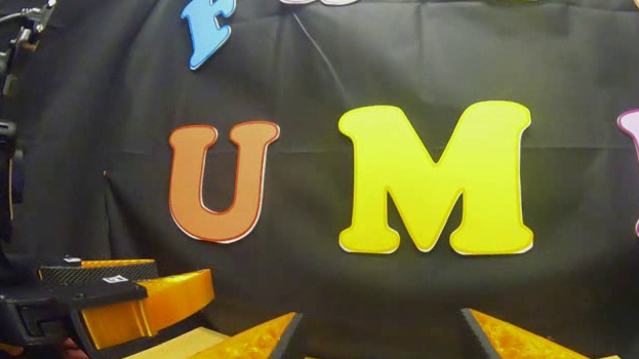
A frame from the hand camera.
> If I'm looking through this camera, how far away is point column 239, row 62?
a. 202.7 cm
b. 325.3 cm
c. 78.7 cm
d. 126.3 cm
c.
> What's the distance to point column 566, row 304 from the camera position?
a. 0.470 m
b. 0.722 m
a.
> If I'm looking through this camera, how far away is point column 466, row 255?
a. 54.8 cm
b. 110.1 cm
a.
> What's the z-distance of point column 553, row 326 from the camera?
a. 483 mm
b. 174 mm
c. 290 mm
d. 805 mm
a.
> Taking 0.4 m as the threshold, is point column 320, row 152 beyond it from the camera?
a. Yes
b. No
a.
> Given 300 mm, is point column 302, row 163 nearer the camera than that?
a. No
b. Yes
a.
